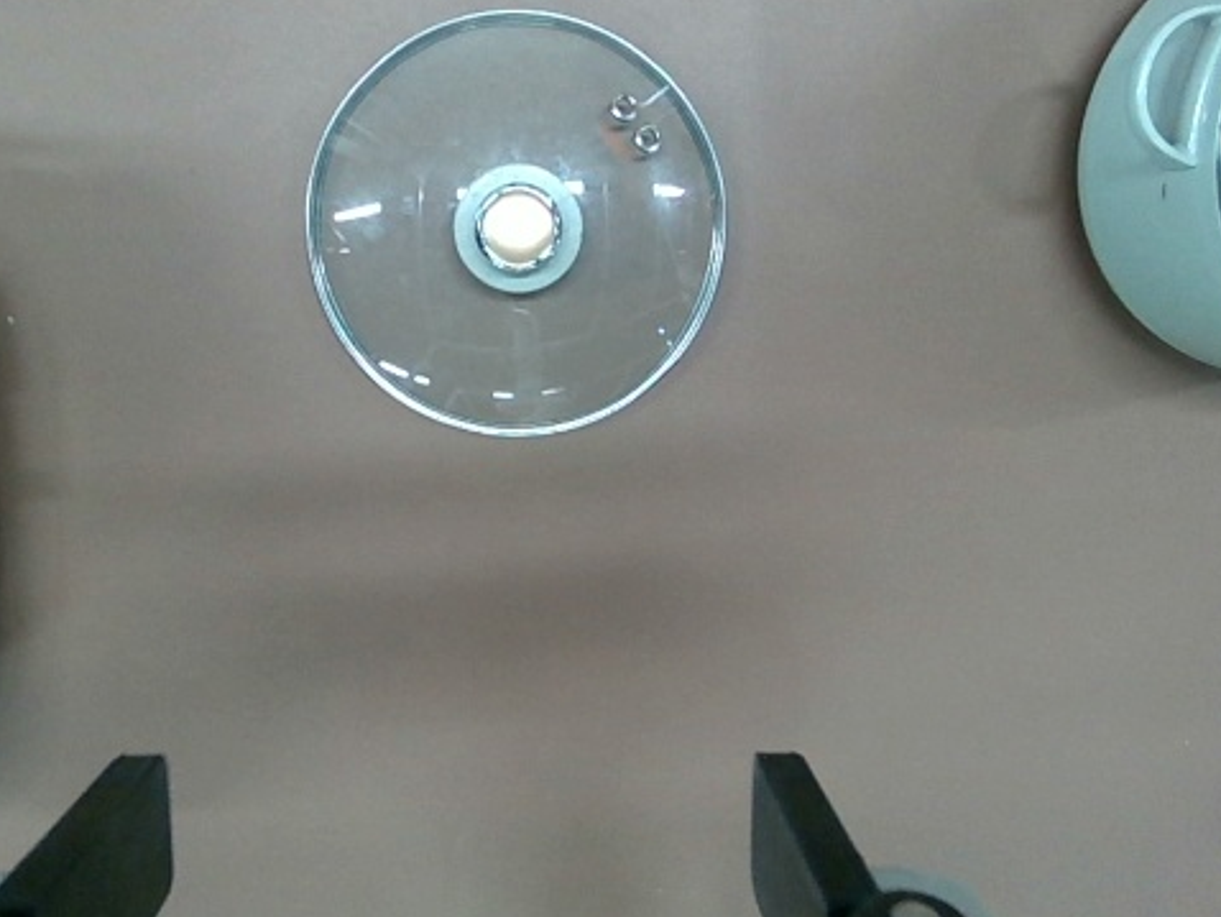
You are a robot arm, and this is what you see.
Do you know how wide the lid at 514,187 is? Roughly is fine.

about 238 millimeters

